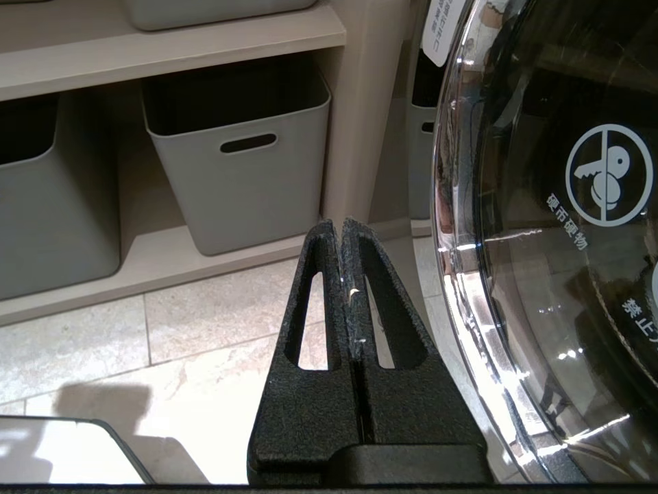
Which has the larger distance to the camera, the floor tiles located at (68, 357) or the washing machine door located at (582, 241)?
The floor tiles.
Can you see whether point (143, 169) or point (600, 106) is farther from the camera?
Point (143, 169).
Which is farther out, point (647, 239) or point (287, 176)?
Point (287, 176).
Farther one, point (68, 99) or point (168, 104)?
Point (168, 104).
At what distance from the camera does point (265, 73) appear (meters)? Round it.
0.75 m.
